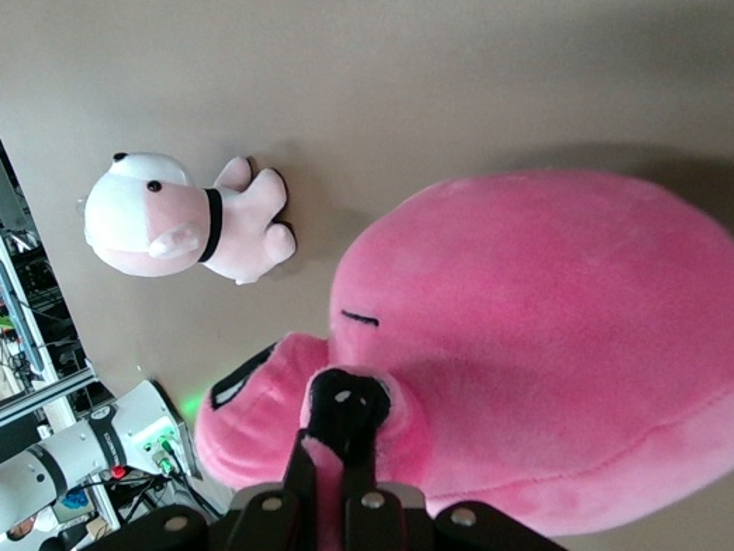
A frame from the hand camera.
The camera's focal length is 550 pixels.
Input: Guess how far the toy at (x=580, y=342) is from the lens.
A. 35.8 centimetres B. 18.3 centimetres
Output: B
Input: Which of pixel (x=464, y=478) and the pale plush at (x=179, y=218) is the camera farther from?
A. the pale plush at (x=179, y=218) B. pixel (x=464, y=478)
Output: A
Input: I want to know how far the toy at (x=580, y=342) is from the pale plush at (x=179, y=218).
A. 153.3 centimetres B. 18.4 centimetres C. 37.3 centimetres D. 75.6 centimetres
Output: C
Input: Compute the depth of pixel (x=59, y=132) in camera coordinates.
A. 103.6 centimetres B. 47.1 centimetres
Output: A
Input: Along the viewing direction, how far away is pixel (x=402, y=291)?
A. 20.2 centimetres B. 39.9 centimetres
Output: A
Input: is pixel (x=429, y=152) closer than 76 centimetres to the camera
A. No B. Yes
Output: B
